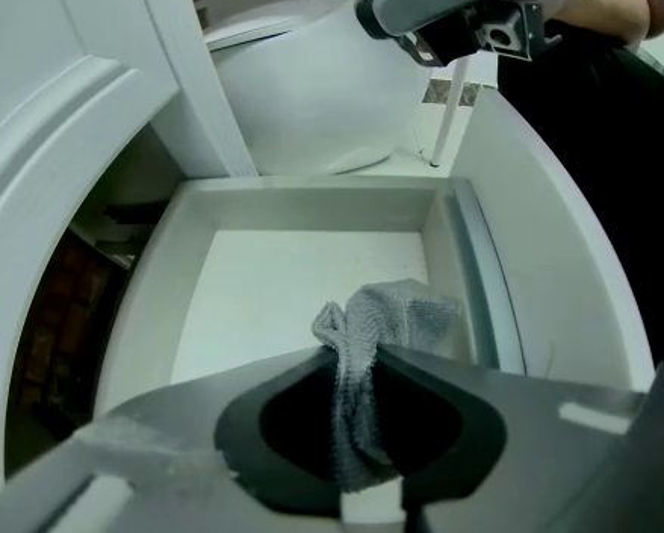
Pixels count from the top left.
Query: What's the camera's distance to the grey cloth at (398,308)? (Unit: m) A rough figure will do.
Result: It's about 0.12 m away.
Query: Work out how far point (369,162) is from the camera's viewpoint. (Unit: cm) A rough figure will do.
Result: Point (369,162) sits about 63 cm away.
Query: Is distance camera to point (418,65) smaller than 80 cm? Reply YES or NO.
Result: YES
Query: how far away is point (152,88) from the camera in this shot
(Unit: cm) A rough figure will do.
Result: 9 cm.
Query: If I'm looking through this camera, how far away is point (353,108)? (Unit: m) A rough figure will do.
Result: About 0.44 m.
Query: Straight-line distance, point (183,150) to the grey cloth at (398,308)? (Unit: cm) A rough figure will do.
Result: roughly 21 cm
